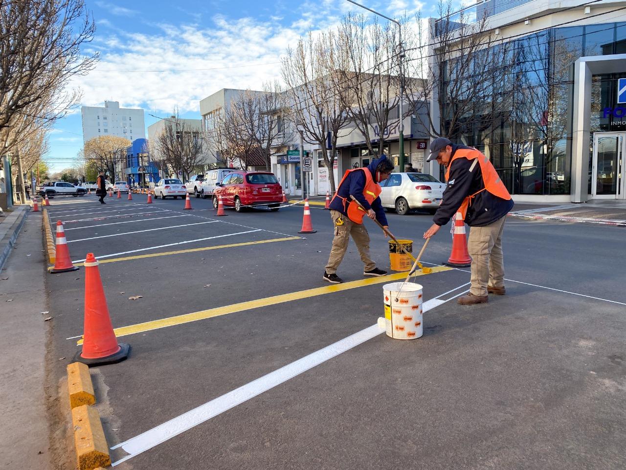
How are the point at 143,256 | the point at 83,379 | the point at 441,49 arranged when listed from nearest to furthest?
1. the point at 83,379
2. the point at 143,256
3. the point at 441,49

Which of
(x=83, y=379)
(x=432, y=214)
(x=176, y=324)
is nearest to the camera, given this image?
(x=83, y=379)

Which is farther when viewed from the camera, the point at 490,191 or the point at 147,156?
the point at 147,156

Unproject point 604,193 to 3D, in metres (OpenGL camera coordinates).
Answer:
(12.96, 1.86, -20.50)

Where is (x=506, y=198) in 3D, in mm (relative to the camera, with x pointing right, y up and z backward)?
(2104, 401, -5008)

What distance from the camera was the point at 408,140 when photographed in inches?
1033

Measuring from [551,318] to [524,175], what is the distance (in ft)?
62.9

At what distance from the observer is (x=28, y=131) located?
3042 cm

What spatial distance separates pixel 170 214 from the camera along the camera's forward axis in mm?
19469

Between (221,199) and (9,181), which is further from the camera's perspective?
(9,181)

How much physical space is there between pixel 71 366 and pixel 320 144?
84.6ft

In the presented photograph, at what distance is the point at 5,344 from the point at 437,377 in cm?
405

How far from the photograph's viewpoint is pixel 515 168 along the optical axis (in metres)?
22.2

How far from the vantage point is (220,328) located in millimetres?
4754

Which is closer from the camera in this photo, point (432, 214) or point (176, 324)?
point (176, 324)

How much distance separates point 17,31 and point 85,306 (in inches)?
396

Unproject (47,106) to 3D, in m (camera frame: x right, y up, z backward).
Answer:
(-12.37, 5.96, -21.52)

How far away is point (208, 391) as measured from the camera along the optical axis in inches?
132

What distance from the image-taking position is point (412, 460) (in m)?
2.50

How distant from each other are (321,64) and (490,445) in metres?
23.3

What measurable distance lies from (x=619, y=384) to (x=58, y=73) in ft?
52.2

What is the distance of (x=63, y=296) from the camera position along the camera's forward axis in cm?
636

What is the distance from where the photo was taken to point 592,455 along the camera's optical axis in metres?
2.48
